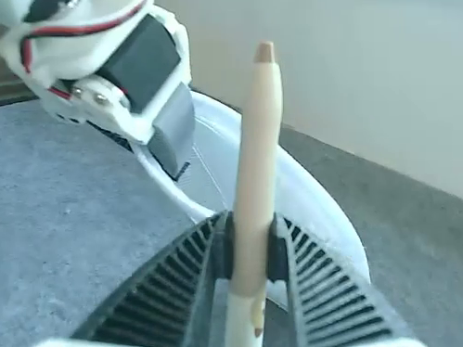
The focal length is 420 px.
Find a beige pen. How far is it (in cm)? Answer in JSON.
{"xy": [257, 144], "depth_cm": 12.0}
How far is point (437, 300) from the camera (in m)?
0.363
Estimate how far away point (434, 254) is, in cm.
41.6
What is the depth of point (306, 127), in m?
0.641
